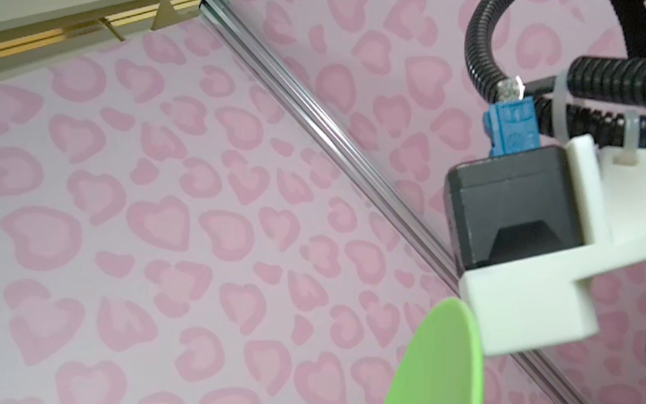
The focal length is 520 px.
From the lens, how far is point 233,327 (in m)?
0.636

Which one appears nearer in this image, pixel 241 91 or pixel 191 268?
pixel 191 268

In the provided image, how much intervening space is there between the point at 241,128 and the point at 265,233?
165mm

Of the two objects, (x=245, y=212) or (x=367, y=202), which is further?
(x=367, y=202)

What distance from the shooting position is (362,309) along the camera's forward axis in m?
0.733

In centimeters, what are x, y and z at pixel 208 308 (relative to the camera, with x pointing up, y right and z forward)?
(-12.1, -13.0, 63.7)

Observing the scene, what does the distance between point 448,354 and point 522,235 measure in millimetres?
36

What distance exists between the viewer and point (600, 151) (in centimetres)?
13.6

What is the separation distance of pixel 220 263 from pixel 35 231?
18.7 centimetres

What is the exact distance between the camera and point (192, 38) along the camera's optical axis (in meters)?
0.861

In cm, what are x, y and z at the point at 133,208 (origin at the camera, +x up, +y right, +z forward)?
(-1.3, -21.4, 66.6)

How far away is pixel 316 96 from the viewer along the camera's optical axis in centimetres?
87.4

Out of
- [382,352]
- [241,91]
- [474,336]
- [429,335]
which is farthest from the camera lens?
[241,91]

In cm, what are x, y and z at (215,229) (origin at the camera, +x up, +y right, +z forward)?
(-3.7, -13.0, 69.9)

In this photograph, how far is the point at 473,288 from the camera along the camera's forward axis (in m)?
0.117

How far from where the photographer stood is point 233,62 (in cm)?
87.5

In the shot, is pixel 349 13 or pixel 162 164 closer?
pixel 162 164

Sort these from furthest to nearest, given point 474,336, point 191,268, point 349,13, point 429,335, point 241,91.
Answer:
1. point 241,91
2. point 349,13
3. point 191,268
4. point 429,335
5. point 474,336

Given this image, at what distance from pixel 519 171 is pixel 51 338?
1.775ft

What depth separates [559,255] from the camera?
0.114 m

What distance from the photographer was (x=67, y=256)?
0.602 metres

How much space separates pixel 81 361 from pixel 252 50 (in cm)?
50.4

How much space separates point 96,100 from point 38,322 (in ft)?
0.925
